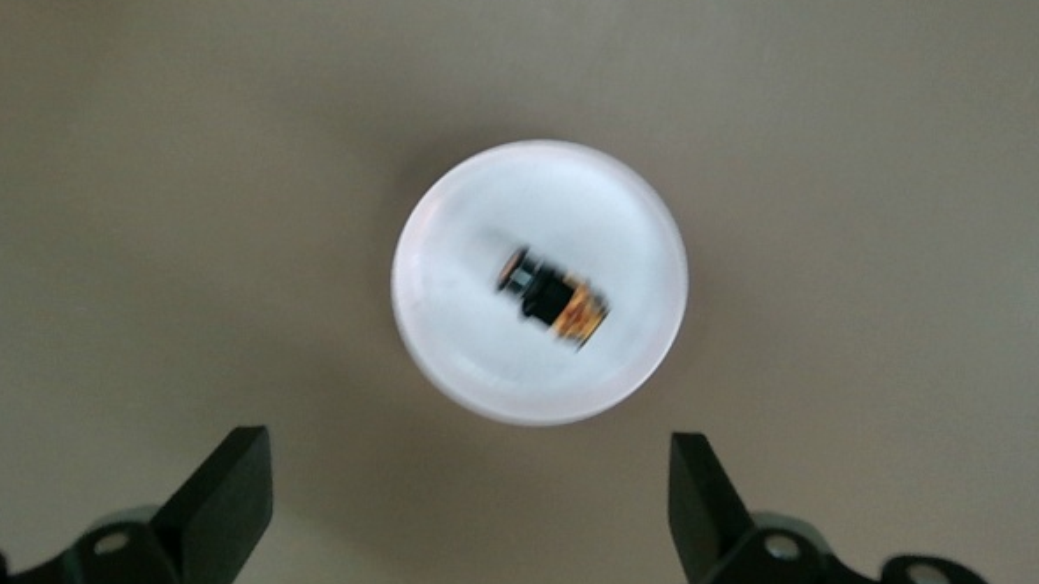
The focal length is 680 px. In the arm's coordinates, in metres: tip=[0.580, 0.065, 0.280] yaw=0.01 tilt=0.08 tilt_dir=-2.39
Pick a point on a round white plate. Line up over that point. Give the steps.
Round white plate: at (561, 199)
Where the gripper would land: (524, 222)
Offset right in the picture ~ 0.023 m
Offset up in the picture ~ 0.015 m
Picture right, in the arm's axes = (cos(yaw), sin(yaw)) = (cos(0.01), sin(0.01)) = (1.000, 0.010)
Picture up, in the arm's axes = (-sin(yaw), cos(yaw)) = (-0.010, 1.000)
Move = offset right * picture right + offset up * picture up = 0.023 * (1.000, 0.010) + 0.015 * (-0.010, 1.000) = (0.023, 0.015) m
Target = tip + move = (0.580, 0.065) + (0.023, 0.015) = (0.603, 0.080) m
Length of the move = sqrt(0.023**2 + 0.015**2) = 0.027 m
Lined up before moving (within 0.02 m)? 0.027 >= 0.02, so no
